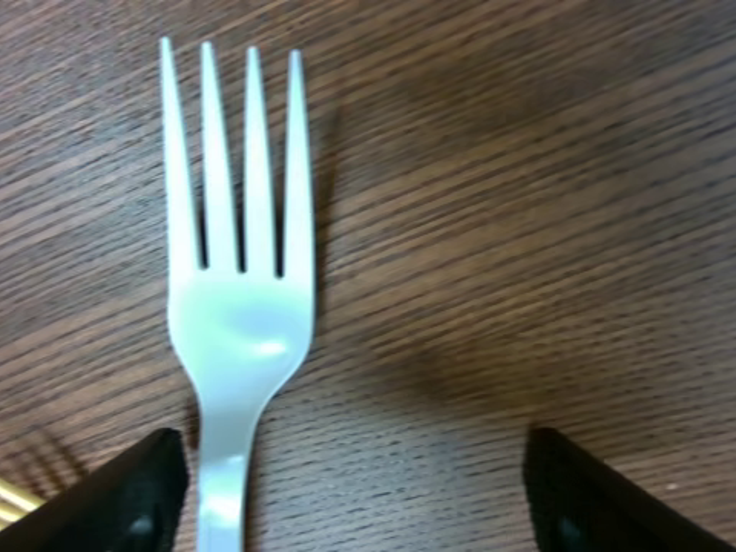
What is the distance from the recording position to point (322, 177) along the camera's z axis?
3.50 inches

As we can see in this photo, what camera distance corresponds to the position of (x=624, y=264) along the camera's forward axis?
3.52 inches

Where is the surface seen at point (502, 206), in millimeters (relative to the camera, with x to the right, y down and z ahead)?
(24, -12, 88)

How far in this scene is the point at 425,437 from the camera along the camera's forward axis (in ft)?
0.328

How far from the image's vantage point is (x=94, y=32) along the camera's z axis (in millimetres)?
86

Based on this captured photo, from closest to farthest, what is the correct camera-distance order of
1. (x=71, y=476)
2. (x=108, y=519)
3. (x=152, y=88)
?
1. (x=108, y=519)
2. (x=152, y=88)
3. (x=71, y=476)

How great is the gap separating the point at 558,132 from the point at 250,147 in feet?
0.175

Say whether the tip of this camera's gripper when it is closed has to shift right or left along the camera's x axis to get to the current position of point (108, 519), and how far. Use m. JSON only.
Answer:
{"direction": "left", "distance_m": 0.033}

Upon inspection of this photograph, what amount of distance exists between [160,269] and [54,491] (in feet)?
0.195

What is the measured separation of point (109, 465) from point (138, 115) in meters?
0.059

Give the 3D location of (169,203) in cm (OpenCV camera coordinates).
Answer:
(-3.6, -1.3, 9.1)

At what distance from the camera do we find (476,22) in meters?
0.082

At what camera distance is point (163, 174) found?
0.091 metres

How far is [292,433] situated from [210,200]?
0.161 feet

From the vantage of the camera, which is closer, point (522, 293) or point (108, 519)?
point (108, 519)

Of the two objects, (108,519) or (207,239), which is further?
(207,239)

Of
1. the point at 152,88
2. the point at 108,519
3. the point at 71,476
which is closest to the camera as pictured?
the point at 108,519

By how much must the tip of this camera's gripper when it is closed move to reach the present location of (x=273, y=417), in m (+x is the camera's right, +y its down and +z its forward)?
(-0.017, -0.005, 0.006)

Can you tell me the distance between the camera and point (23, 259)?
0.317 feet

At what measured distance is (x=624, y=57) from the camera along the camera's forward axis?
8.2 centimetres

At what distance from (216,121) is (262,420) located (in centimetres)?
5.9

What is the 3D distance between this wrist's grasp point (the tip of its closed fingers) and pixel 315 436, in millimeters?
11

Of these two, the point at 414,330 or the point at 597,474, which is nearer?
the point at 597,474

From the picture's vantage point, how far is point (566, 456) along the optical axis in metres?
0.079

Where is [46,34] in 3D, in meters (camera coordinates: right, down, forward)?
(-0.057, -0.043, 0.086)
